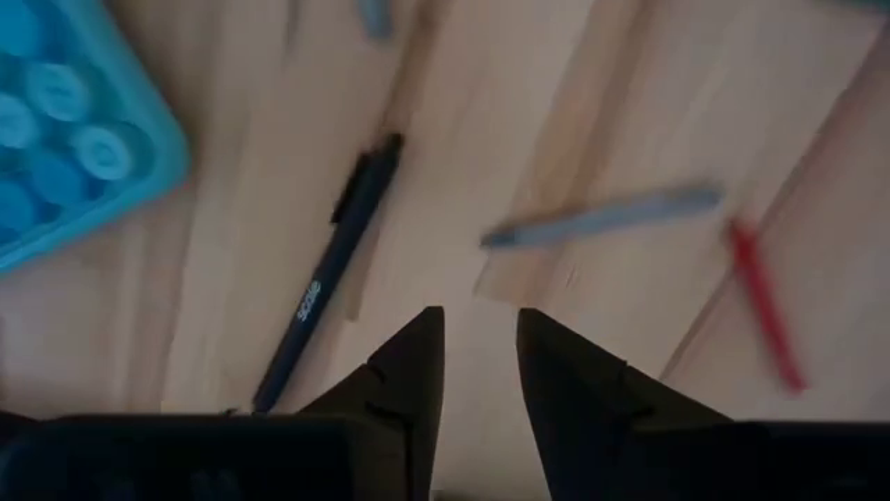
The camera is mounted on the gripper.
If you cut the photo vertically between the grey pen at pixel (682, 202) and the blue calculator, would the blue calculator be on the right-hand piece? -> no
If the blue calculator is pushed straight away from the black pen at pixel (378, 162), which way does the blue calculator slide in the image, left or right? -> left
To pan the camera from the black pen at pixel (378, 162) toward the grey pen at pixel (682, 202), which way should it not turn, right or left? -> left
